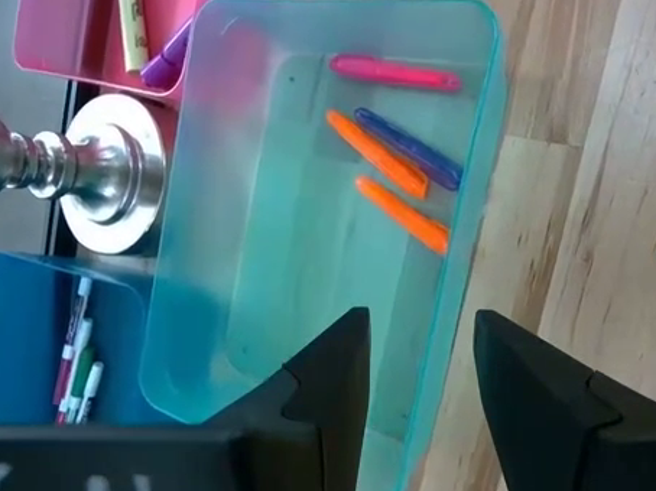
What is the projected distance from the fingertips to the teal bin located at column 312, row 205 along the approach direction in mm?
215 mm

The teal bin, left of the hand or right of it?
left

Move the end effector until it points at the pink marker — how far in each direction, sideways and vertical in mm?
left by 7 mm; up by 59 mm

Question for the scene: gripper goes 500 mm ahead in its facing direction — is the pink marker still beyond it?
no

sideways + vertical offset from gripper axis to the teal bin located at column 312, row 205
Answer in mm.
left by 62 mm; down by 24 mm

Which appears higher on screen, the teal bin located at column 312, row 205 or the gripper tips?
the teal bin located at column 312, row 205

